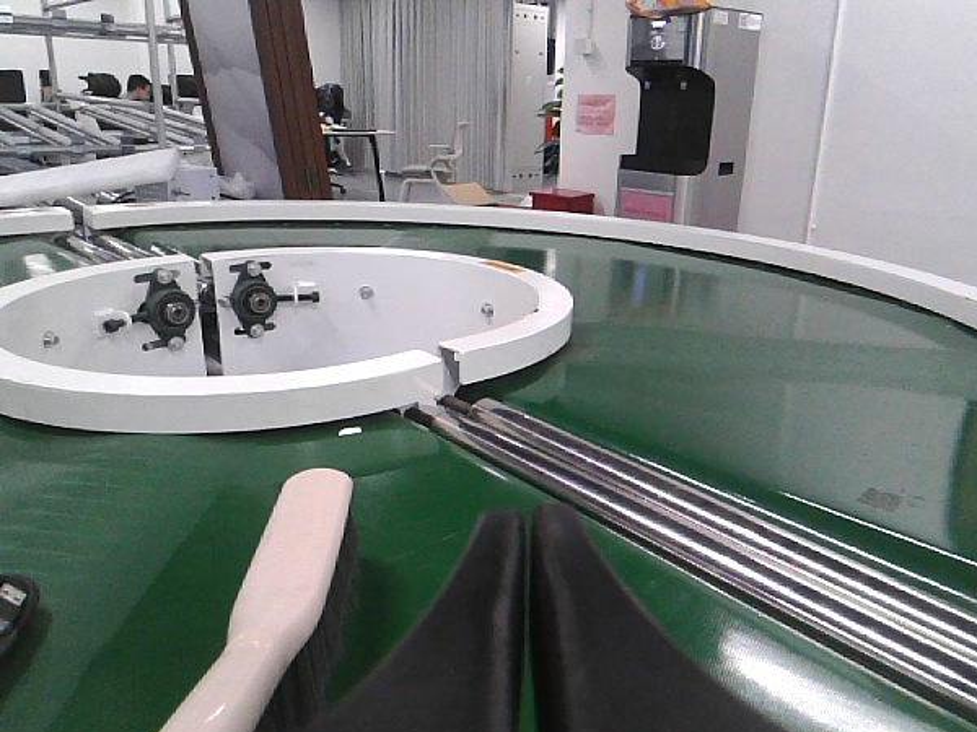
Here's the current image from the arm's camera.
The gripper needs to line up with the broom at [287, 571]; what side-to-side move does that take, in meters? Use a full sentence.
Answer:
Lining my fingers up with the broom at [287, 571] takes a sideways move of 0.098 m left.
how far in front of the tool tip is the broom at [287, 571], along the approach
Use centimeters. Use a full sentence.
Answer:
The forward offset of the broom at [287, 571] from the gripper's fingertips along the gripper's pointing direction is 19.3 cm.
